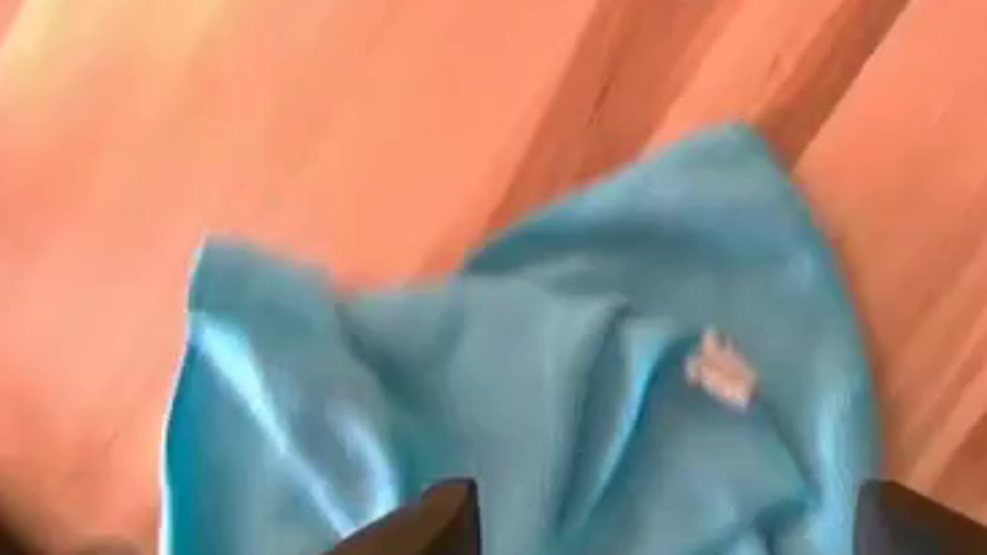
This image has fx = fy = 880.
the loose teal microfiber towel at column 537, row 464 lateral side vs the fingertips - left
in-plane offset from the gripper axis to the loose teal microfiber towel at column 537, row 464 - left: 2.9 centimetres, down: 6.2 centimetres
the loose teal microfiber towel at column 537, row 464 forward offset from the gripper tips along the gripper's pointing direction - 14.5 centimetres
